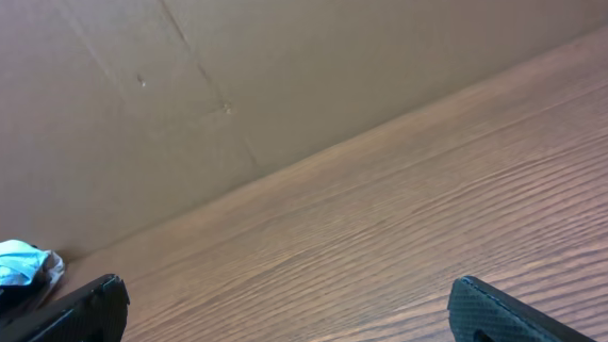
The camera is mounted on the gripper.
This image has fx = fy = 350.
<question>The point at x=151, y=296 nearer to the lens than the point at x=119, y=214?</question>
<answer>Yes.</answer>
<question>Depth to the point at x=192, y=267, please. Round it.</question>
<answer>Approx. 0.49 meters.</answer>
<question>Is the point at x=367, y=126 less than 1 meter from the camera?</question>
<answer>Yes.</answer>
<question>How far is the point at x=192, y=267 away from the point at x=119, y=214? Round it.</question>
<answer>Approx. 0.28 meters.</answer>
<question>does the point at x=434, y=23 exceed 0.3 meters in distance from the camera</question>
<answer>Yes.</answer>
